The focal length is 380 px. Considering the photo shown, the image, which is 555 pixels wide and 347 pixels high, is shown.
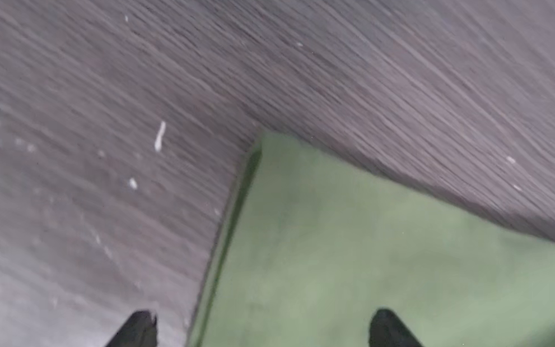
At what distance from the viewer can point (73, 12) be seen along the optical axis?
117 mm

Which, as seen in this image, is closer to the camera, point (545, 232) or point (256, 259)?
point (256, 259)

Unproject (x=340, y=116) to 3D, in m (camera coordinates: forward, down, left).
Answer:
(0.153, -0.022, -0.025)

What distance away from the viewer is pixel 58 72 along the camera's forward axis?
0.386ft

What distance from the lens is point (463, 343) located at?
180 millimetres

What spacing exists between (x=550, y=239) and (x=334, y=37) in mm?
142

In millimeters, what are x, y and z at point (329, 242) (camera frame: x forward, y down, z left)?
(156, 25, -20)

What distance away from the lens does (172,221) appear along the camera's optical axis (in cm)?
13.5

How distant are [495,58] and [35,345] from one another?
0.700 feet

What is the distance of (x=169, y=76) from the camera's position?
130mm

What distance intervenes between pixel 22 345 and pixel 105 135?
0.222 ft

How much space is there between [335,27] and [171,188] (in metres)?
0.087

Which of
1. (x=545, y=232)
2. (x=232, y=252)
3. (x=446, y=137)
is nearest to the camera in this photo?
(x=232, y=252)

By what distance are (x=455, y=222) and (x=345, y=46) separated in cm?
8.8

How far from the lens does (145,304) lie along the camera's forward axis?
0.135 m

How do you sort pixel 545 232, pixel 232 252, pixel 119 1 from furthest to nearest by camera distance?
pixel 545 232
pixel 232 252
pixel 119 1

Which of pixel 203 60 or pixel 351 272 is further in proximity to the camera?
pixel 351 272

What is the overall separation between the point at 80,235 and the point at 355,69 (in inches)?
4.66

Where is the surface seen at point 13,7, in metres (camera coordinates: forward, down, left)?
(0.111, -0.050, 0.086)

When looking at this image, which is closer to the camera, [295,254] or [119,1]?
[119,1]

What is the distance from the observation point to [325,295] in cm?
15.7

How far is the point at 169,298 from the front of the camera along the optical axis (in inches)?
5.43

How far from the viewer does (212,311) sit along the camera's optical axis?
14.3 cm
